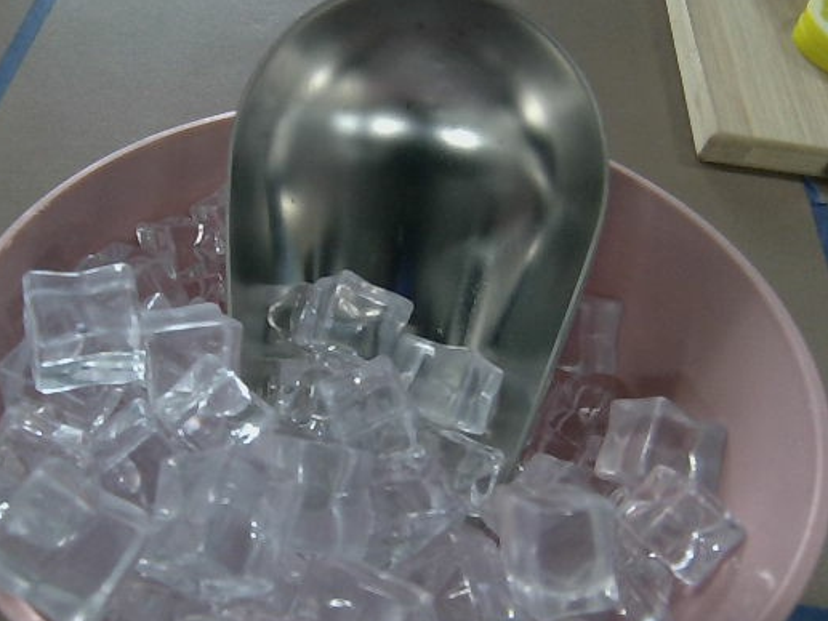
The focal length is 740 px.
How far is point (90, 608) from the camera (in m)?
0.15
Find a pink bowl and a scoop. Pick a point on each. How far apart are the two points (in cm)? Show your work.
Pink bowl: at (711, 341), depth ≈ 21.8 cm
Scoop: at (418, 149), depth ≈ 19.3 cm
Difference across the image ≈ 10.2 cm
Depth difference = 21.8 - 19.3 = 2.5 cm
Straight-line distance = √(difference across the image² + depth difference²) = √(10.2² + 2.5²) = 10.5 cm
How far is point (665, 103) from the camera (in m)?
0.38
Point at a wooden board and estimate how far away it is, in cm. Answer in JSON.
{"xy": [764, 109], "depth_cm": 36.5}
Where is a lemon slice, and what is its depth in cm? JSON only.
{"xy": [825, 29], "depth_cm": 37.9}
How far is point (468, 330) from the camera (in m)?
0.20
